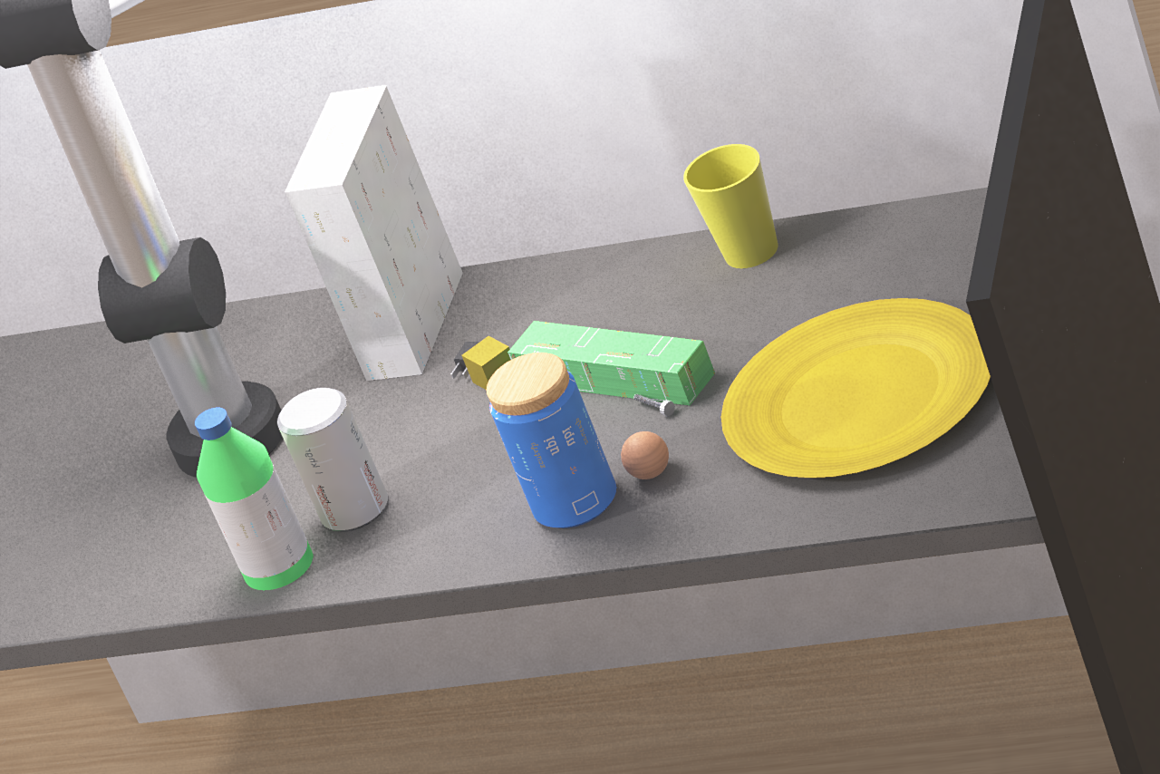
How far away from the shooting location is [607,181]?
4411 millimetres

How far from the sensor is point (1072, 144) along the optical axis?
3.849 meters

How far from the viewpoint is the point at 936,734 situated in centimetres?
457.5

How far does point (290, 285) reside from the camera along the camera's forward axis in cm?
457.5

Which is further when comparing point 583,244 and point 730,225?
point 583,244

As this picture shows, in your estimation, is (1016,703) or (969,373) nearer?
(969,373)

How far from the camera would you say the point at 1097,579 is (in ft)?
12.190

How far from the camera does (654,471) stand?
12.578 feet

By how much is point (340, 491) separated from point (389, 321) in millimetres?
229

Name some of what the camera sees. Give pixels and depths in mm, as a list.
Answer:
- bottle (250,505): 3847 mm
- can (333,459): 3884 mm

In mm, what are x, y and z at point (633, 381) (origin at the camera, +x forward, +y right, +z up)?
(3943, 48, 5)

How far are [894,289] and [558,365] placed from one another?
369 millimetres

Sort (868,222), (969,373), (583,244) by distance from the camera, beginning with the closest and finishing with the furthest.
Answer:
(969,373)
(868,222)
(583,244)

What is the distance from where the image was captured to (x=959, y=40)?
4.222 metres

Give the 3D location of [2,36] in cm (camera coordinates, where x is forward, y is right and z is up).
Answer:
(382.4, -51.2, 31.0)

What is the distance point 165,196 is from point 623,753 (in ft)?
2.597

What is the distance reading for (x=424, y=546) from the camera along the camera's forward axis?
3880mm

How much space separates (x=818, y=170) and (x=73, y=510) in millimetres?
834
